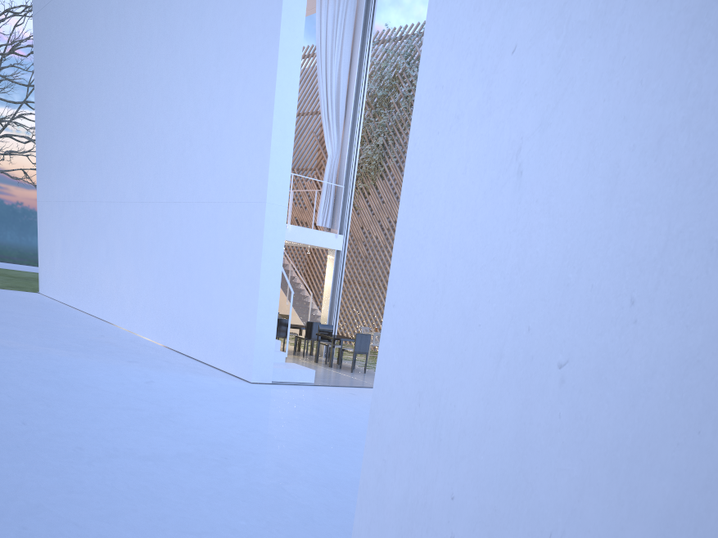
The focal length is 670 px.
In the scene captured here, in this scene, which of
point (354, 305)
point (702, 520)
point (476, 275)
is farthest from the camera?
point (354, 305)

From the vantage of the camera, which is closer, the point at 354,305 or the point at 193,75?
the point at 193,75

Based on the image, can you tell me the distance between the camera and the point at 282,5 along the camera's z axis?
5788 millimetres

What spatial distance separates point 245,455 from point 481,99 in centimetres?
270

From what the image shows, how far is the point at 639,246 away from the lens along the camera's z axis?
81cm

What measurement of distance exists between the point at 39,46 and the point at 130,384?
826cm

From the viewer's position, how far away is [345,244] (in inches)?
334

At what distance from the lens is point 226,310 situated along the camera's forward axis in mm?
6199

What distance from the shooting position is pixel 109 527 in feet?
7.20

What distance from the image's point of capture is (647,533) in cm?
72

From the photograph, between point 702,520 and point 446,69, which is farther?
point 446,69

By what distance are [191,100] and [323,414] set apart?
3.46 metres

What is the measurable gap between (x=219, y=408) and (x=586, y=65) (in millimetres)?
3948

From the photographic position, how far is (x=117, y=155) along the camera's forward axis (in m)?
8.71

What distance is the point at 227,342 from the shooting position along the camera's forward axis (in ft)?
20.2

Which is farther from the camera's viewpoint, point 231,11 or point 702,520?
point 231,11

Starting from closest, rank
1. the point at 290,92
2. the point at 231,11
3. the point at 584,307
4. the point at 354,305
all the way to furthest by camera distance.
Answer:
the point at 584,307 → the point at 290,92 → the point at 231,11 → the point at 354,305

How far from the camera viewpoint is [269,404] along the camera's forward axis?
16.1 ft

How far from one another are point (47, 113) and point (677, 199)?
1180 centimetres

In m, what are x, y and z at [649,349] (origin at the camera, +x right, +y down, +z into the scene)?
(0.33, 0.08, 0.77)

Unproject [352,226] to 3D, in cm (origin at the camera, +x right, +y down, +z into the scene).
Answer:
(-10, -57, 1098)

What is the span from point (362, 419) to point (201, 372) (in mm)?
1782

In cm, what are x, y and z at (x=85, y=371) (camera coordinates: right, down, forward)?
(-206, 74, 519)
